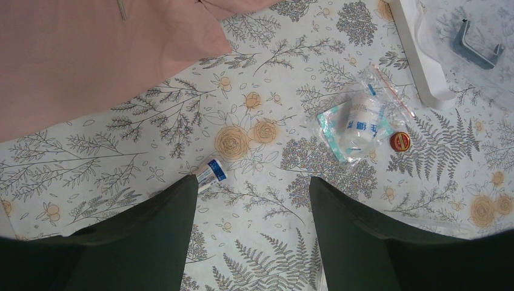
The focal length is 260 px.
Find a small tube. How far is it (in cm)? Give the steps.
Pixel: (211, 171)
Opposite edges: (203, 165), (213, 184)
Span in pixels = √((213 - 203)² + (184 - 165)²) = 21 px
Physical span ≈ 2.3 cm
Distance = focal length × physical span / span in pixels = 260 × 2.3 / 21 = 28.5 cm
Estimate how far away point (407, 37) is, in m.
0.344
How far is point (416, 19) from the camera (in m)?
0.339
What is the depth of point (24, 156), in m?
0.254
